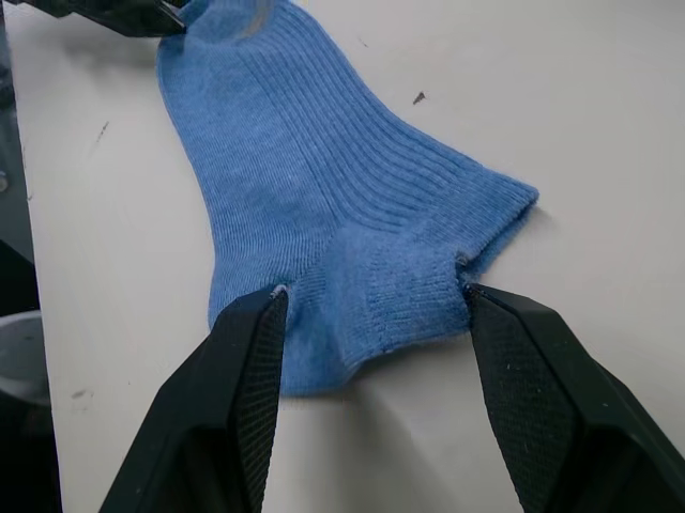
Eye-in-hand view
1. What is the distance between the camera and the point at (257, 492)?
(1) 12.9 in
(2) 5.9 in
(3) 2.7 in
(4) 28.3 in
3
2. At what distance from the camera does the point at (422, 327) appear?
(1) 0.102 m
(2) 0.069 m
1
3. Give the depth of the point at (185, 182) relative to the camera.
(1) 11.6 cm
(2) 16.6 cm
2
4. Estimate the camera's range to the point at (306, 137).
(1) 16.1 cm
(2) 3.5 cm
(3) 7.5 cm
1
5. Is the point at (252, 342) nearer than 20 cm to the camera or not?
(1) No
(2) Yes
2
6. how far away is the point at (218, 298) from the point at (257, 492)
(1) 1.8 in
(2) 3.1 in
2
